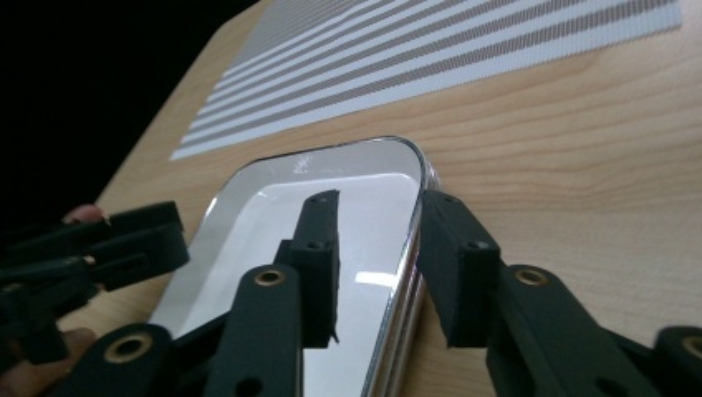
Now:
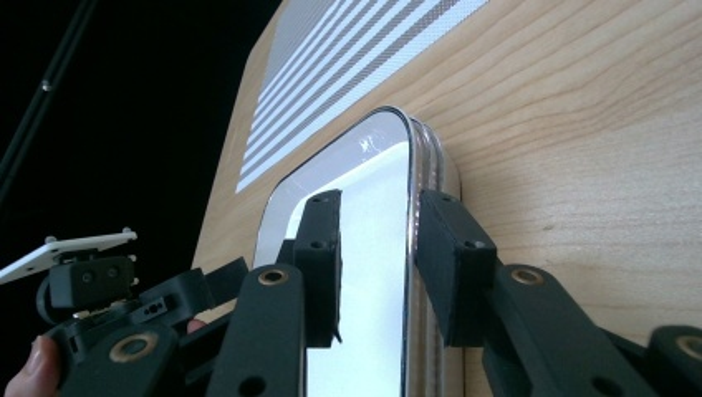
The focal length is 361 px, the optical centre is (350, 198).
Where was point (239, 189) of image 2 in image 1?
[175, 157]
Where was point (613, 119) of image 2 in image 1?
[597, 204]
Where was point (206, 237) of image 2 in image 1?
[113, 196]
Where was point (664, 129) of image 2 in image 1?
[637, 224]
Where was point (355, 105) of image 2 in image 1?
[345, 116]
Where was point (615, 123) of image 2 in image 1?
[598, 207]
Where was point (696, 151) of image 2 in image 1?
[658, 247]
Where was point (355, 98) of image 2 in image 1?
[346, 110]
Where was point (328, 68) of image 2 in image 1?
[320, 72]
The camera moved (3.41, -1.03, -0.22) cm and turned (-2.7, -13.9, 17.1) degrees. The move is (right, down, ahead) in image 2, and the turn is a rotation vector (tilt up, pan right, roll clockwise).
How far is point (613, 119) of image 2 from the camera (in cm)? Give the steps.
Match in image 1: (597, 204)
Lens distortion: small
With the camera's turn undone = (597, 204) rotated by (2.7, 13.9, -17.1) degrees = (740, 81)
Shift in x = 740 - 613 = 127 px
Pixels from centre = 740 - 350 = 390 px
Depth = (focal length * move right - pixels from centre * move ahead) / shift = (361 * 3.41 - 390 * (-0.22)) / 127 = (1231.01 - (-85.8)) / 127 = 1316.81 / 127 = 10.4 cm
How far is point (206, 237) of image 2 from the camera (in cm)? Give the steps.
Match in image 1: (113, 196)
Lens distortion: small
With the camera's turn undone = (113, 196) rotated by (2.7, 13.9, -17.1) degrees = (228, 230)
Shift in x = 228 - 206 = 22 px
Pixels from centre = 228 - 350 = -122 px
Depth = (focal length * move right - pixels from centre * move ahead) / shift = (361 * 3.41 - (-122) * (-0.22)) / 22 = (1231.01 - 26.84) / 22 = 1204.17 / 22 = 54.7 cm
